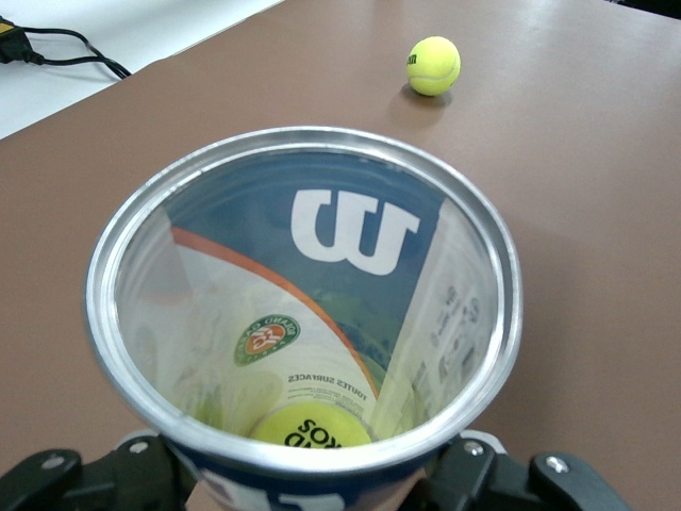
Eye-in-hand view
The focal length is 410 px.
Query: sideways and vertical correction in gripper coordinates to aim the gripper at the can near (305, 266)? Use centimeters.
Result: left 0.5 cm and up 5.9 cm
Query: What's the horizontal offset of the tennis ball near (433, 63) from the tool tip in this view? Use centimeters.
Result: right 11.5 cm
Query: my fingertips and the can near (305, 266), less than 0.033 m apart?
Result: no
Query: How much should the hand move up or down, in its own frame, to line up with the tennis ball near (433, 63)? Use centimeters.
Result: up 26.5 cm
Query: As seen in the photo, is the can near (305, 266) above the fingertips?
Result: yes
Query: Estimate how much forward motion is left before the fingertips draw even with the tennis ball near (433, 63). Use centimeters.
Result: around 34.3 cm
